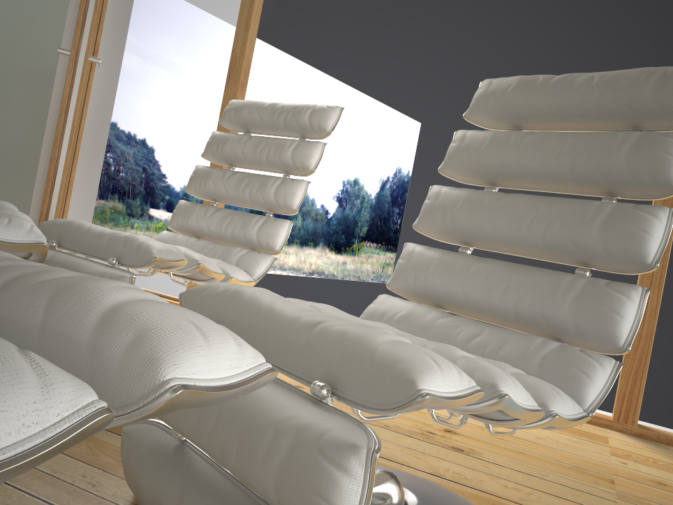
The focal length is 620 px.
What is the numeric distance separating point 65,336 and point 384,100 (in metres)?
2.32

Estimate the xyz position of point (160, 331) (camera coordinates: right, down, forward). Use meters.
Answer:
(-0.12, 0.06, 0.44)

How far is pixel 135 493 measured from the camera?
997mm

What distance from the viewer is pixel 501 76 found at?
244cm

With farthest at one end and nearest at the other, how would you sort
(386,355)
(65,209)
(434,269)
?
(65,209) → (434,269) → (386,355)

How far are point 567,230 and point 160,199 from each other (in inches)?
735

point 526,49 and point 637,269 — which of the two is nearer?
point 637,269

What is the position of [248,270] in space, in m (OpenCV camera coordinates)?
(-0.29, 0.06, 2.04)

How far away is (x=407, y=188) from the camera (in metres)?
2.57

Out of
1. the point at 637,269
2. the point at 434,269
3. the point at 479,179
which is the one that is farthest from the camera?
the point at 479,179

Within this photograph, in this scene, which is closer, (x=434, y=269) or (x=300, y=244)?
(x=434, y=269)

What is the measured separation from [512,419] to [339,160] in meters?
1.92

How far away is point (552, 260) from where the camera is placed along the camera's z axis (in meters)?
1.27

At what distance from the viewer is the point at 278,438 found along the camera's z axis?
0.71 meters

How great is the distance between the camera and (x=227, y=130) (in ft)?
9.46

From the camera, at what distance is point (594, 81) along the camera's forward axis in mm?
1315

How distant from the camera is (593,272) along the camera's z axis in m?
2.29

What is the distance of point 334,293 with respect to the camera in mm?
2676

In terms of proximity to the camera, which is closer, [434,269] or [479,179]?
[434,269]

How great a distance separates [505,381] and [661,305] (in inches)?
64.9

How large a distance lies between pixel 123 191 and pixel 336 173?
16364 mm

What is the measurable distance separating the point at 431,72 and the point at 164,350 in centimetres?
233

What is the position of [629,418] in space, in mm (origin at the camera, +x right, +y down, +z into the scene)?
(1036, 587, 2216)
